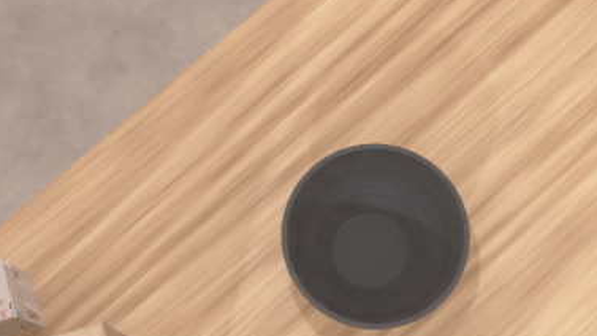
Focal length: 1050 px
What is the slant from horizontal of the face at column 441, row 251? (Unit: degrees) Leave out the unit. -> 56
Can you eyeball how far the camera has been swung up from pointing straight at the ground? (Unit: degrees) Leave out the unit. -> 15
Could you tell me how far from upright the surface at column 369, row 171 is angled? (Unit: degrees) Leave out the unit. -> 30
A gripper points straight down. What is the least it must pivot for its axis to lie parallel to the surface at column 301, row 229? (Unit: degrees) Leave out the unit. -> 30
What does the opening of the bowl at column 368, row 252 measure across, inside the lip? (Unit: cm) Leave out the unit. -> 11
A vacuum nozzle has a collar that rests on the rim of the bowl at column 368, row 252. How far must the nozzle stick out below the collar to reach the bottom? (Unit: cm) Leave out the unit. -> 5
